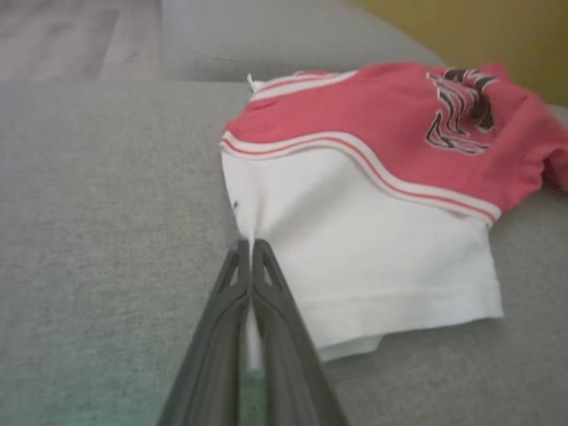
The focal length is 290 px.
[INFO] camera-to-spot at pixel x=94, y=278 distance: 10.1 centimetres
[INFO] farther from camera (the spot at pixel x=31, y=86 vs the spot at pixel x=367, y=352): the spot at pixel x=31, y=86
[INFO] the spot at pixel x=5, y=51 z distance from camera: 104.3 centimetres
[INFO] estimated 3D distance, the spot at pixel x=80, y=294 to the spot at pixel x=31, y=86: 22.3 centimetres
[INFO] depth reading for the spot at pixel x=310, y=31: 52.6 centimetres
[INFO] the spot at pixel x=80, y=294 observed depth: 9.6 centimetres
